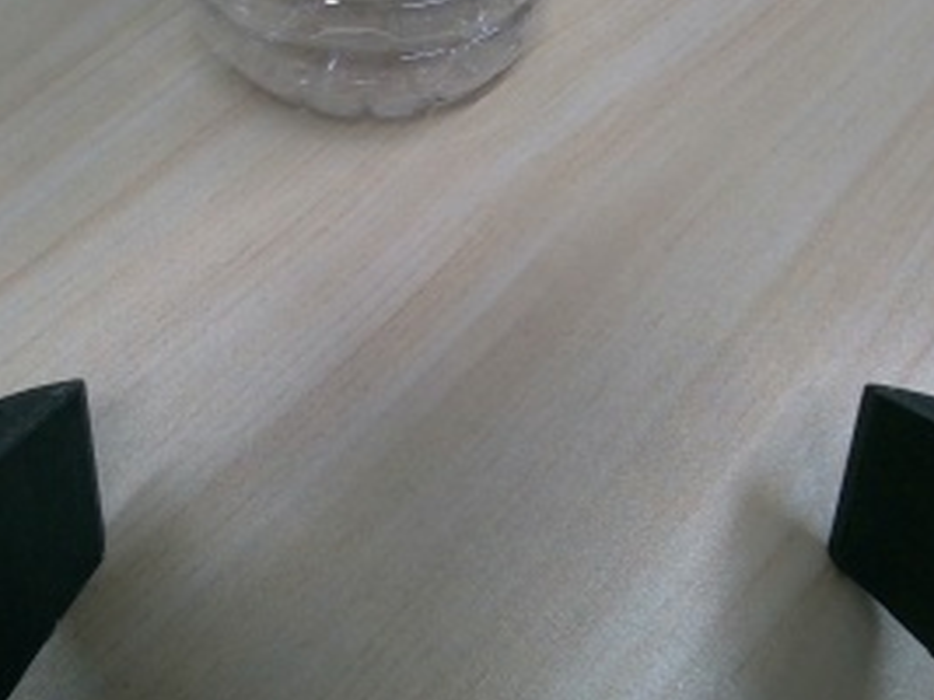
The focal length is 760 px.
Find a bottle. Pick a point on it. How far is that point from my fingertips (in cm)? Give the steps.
Where the fingertips would meet: pixel (463, 407), depth ≈ 11.4 cm
Bottle: pixel (369, 26), depth ≈ 12.2 cm
Forward = object depth - fingertip depth = 12.2 - 11.4 = 0.8 cm
Right of the fingertips ≈ -1.4 cm
Down from the fingertips ≈ -6.1 cm
Total distance = √(forward² + right² + down²) = √(0.8² + (-1.4)² + (-6.1)²) = 6.3 cm
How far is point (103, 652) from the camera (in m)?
0.09
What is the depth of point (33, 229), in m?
0.12
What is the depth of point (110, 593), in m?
0.10
